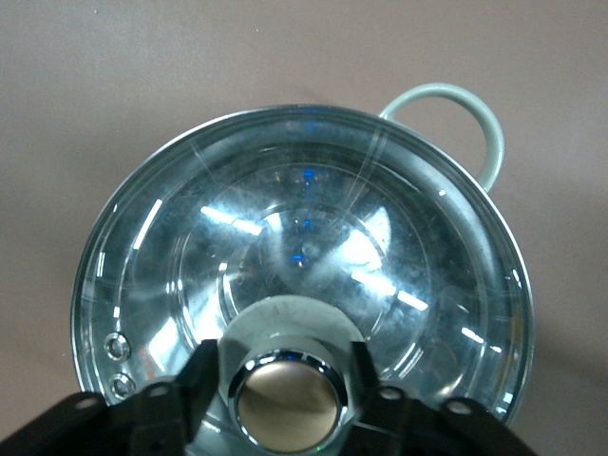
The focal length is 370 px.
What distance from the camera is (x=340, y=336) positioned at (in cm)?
15.9

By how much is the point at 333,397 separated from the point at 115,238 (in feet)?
0.445

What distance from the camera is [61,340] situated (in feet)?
1.105

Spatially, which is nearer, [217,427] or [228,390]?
[228,390]

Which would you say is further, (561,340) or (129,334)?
(561,340)

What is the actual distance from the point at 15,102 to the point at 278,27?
23.2 cm

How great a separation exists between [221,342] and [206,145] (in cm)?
9.5

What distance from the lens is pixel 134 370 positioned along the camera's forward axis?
20.3cm

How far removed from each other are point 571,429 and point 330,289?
30.2cm

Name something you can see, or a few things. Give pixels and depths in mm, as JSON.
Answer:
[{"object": "copper-coloured knob", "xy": [287, 404], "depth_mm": 137}]

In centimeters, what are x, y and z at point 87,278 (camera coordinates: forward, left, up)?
(19.0, 11.4, -2.4)

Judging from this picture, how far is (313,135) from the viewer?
0.602 ft

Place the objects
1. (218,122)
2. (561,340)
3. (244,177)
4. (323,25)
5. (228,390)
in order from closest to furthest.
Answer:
(228,390) → (218,122) → (244,177) → (323,25) → (561,340)

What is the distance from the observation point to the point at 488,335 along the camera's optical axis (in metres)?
0.195

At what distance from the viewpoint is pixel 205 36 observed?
0.301 m

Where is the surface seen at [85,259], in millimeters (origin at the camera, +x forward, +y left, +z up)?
(187, 114, -14)

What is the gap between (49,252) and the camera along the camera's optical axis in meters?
0.327

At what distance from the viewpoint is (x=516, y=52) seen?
11.75 inches
